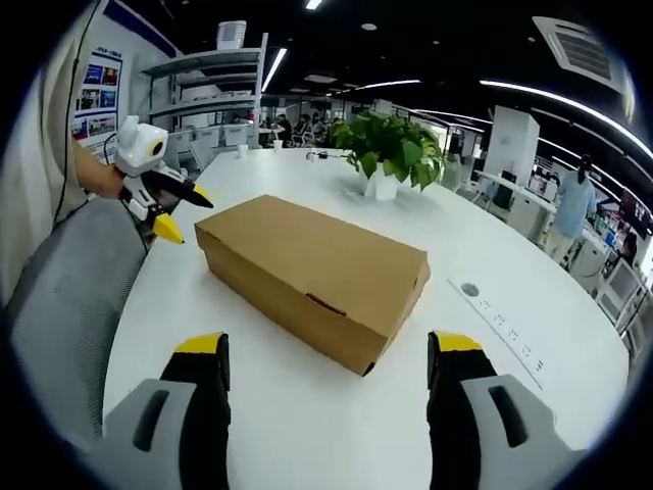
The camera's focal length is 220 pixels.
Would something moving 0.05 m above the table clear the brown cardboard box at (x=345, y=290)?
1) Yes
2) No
2
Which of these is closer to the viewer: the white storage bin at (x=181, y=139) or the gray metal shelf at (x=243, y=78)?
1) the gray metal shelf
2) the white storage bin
2
